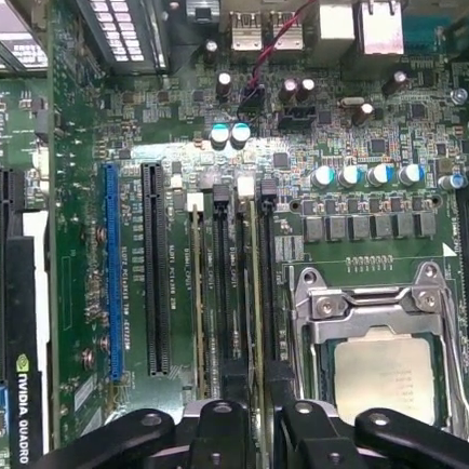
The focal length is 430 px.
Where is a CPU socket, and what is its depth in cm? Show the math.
Location: (383, 356)
Opposite edges: (291, 357), (458, 350)
Apparent size = sqrt((458 - 291)^2 + (357 - 350)^2) = 167 px
Real size: about 7.5 cm
Depth = focal length * real size / apparent size = 430 * 7.5 / 167 = 19.3 cm
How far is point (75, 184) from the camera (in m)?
0.136
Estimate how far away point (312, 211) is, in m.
0.194
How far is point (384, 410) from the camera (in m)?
0.113
